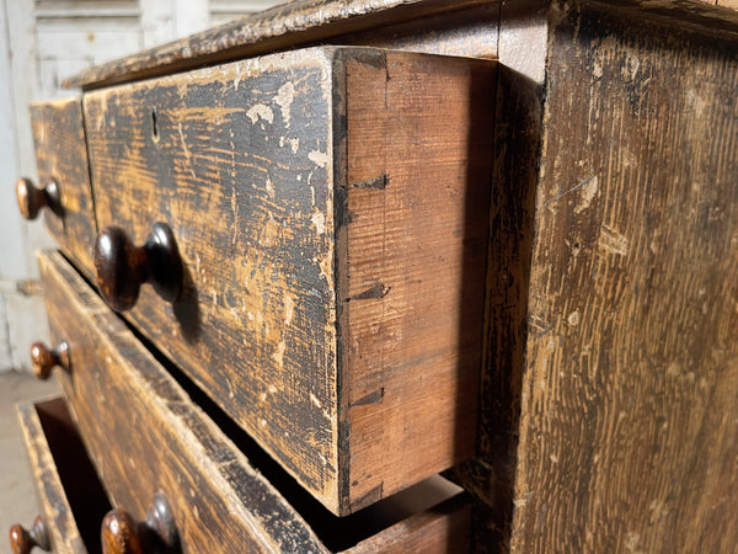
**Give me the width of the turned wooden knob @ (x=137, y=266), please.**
Approximately 1.8 in.

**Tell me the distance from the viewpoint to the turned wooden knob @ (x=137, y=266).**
Approximately 15.8 in.

